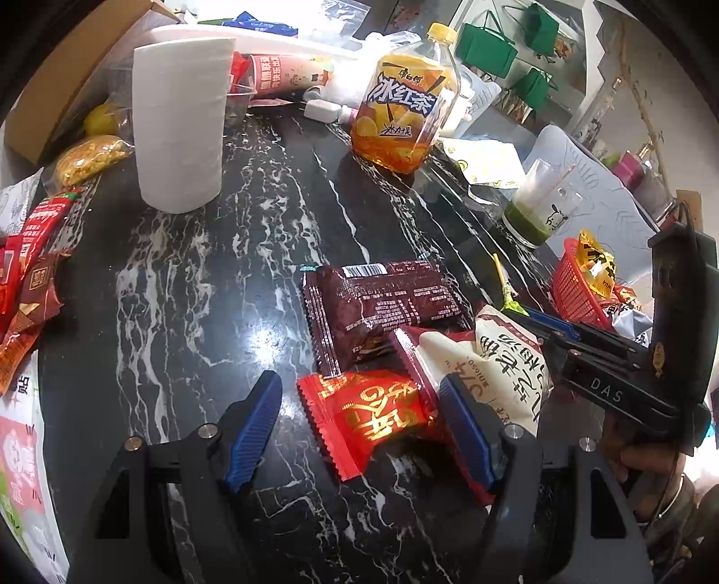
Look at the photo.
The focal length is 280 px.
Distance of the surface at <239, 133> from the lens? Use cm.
26.5 centimeters

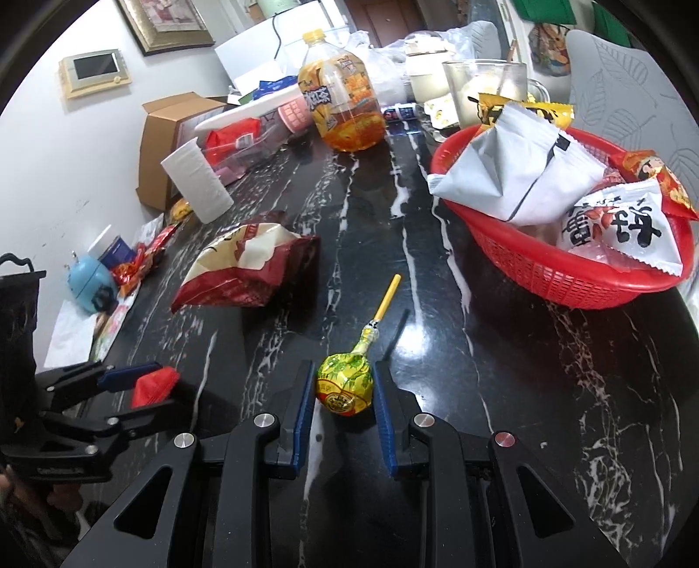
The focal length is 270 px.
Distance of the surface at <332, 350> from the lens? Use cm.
15.3 centimeters

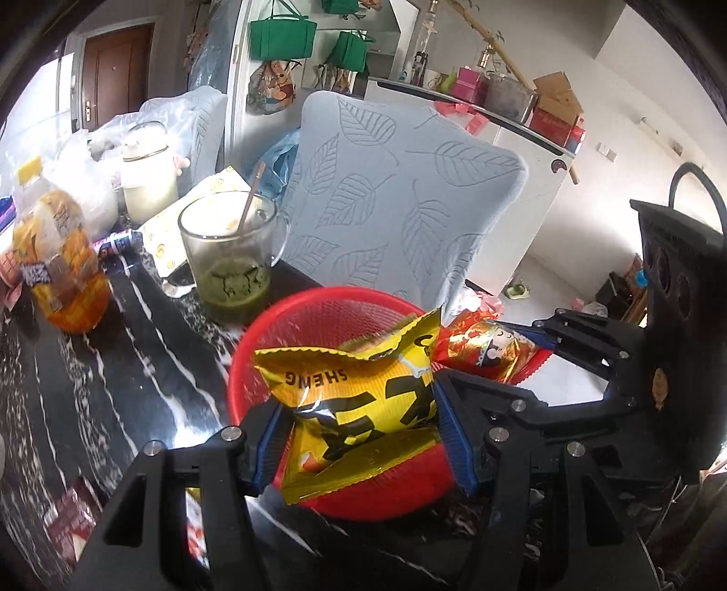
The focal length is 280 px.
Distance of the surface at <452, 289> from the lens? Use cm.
47.8 centimeters

